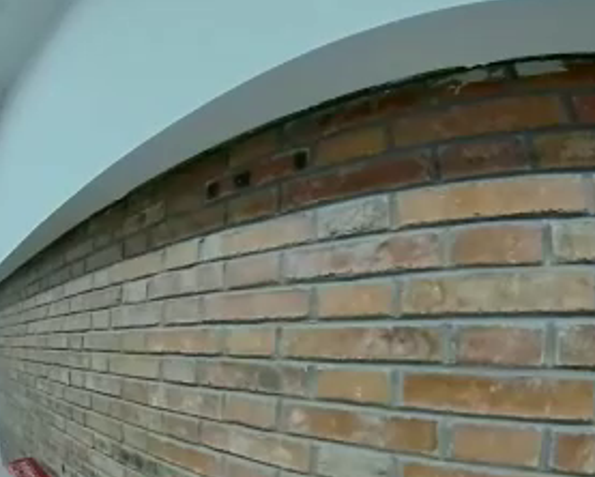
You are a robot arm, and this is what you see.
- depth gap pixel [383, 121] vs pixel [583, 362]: 21.0 centimetres.
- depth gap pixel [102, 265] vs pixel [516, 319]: 50.0 centimetres.
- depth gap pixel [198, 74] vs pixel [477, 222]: 13.0 centimetres.
